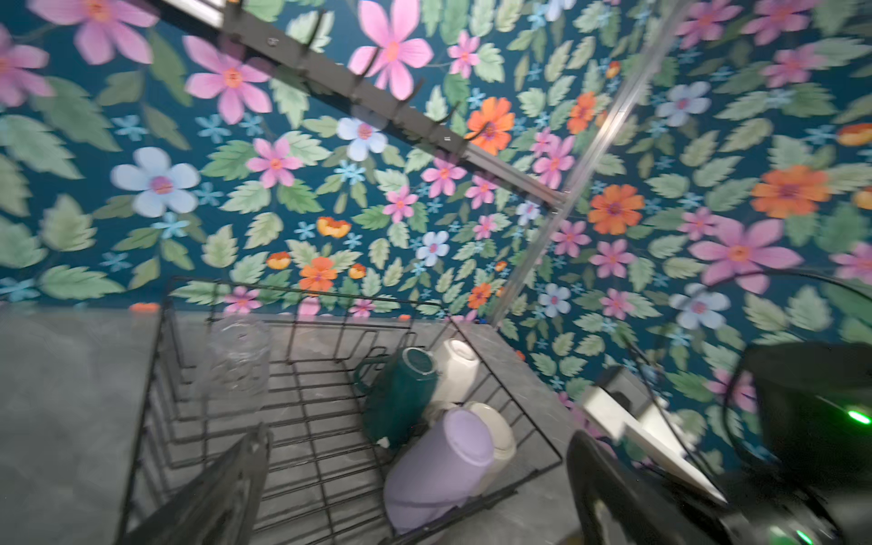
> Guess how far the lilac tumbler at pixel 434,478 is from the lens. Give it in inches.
12.1in
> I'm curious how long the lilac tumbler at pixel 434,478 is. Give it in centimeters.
14.8cm
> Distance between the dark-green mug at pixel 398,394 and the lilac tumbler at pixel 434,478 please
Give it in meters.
0.102m
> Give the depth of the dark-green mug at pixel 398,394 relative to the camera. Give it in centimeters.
38.6cm
